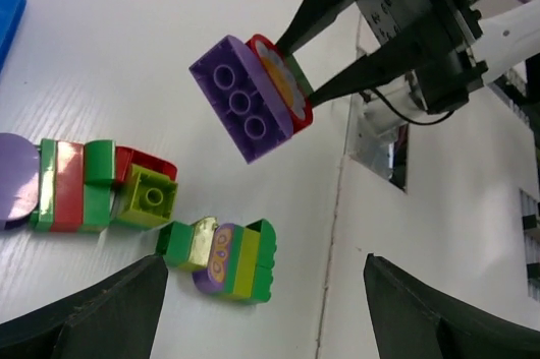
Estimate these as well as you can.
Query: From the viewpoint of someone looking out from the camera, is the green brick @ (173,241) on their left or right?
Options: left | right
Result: left
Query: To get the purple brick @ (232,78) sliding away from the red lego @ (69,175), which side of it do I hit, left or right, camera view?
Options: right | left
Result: left
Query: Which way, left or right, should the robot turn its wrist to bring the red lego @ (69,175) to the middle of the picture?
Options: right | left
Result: left
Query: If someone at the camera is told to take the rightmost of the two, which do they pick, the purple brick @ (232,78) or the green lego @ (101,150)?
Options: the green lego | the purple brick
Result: the purple brick
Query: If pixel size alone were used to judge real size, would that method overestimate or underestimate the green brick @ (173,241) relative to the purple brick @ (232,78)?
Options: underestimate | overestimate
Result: underestimate
